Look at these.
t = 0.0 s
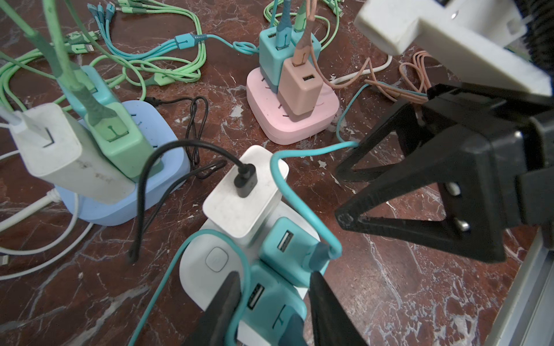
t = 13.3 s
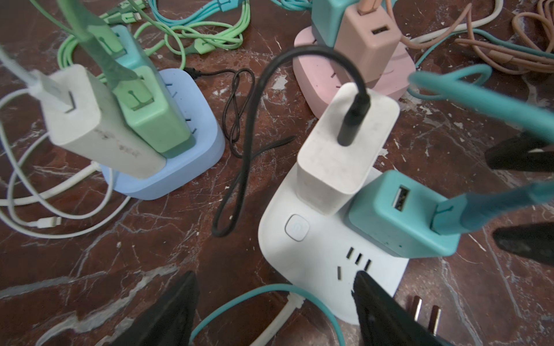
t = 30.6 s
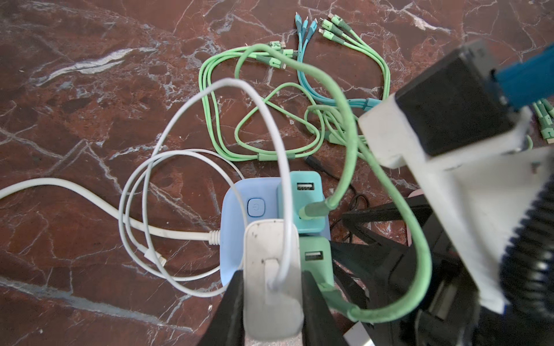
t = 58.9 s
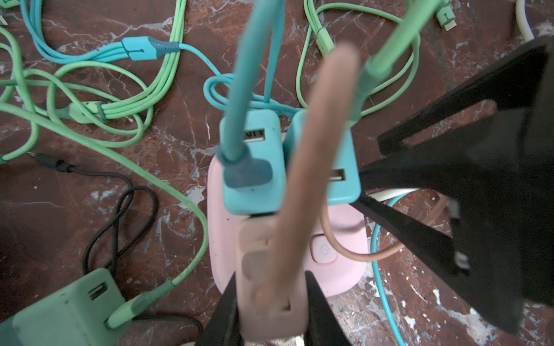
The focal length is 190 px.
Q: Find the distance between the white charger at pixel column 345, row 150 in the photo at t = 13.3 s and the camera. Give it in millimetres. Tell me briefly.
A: I'd say 91 mm.
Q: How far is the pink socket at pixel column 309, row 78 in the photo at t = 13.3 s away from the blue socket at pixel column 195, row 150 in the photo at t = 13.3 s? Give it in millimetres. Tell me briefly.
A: My estimate is 117 mm.
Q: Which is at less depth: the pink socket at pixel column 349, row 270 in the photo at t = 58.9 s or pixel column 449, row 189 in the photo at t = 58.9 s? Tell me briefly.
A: pixel column 449, row 189 in the photo at t = 58.9 s
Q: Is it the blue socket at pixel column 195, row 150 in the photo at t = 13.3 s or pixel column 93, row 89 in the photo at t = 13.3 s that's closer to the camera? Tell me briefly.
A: It's pixel column 93, row 89 in the photo at t = 13.3 s.
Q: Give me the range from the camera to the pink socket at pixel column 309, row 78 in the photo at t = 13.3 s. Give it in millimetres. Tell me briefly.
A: I'd estimate 178 mm.
